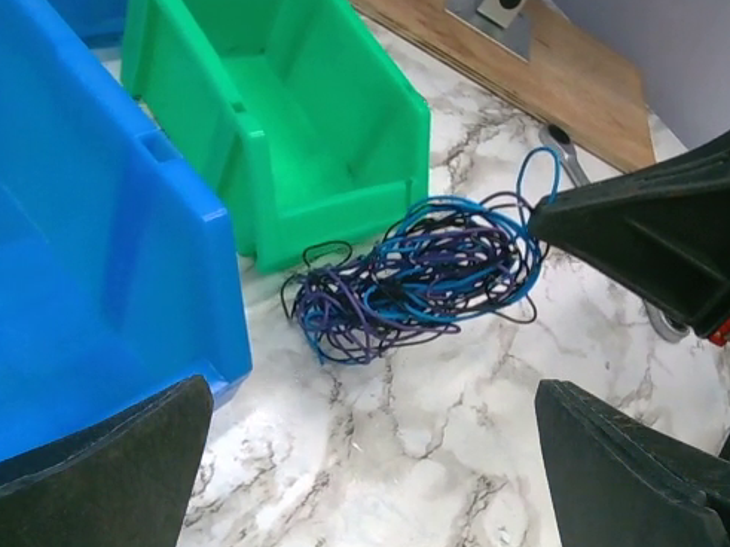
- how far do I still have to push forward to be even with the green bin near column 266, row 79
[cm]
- approximately 30.0 cm
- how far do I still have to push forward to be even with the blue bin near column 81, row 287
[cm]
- approximately 9.9 cm
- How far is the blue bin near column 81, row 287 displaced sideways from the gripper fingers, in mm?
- left: 138 mm
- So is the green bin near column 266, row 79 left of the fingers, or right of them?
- left
